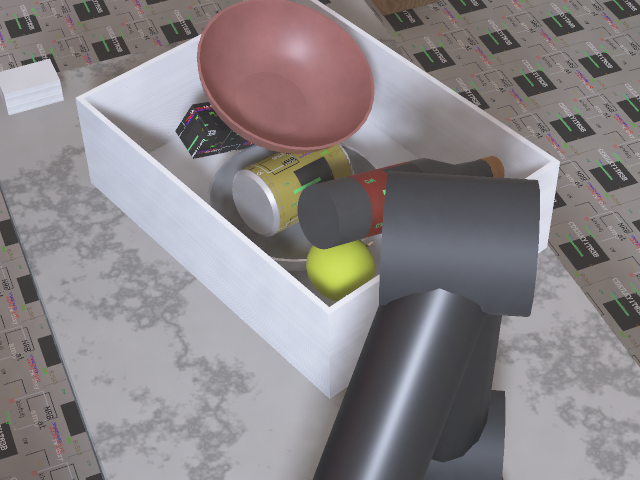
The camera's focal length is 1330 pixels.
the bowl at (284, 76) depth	1.4 meters
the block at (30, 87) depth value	1.5 meters
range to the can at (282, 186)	1.3 meters
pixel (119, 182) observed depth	1.4 meters
